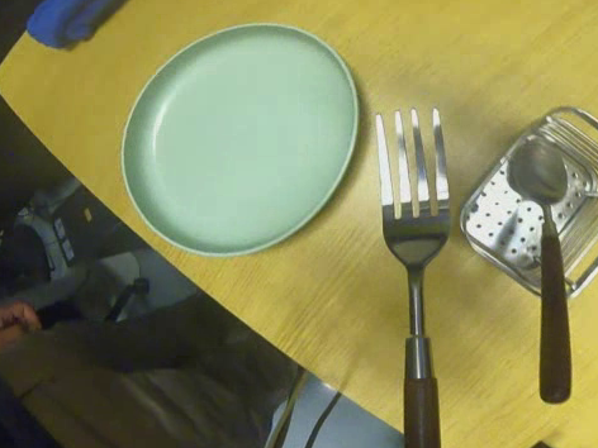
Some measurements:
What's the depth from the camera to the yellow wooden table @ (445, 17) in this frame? 287 mm
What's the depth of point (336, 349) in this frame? 326 mm
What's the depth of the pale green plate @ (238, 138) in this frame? 339 mm
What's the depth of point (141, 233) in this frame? 378 mm
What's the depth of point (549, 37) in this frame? 260 mm
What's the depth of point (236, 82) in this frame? 337 mm
